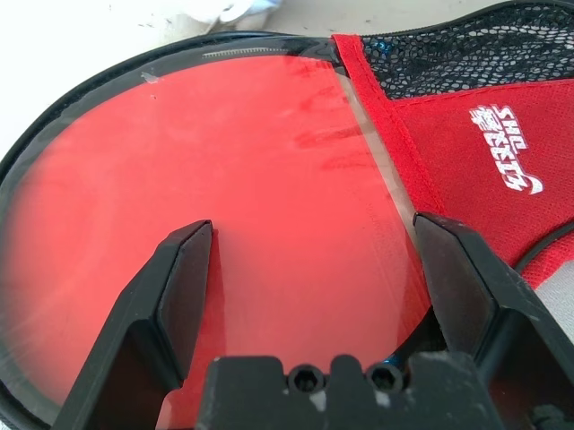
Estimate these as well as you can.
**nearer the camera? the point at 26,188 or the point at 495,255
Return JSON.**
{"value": "point at 495,255"}

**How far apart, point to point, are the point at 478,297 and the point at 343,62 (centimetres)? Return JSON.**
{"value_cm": 12.4}

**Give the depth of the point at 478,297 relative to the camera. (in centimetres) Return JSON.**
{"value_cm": 7.6}

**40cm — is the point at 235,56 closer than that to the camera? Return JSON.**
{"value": true}

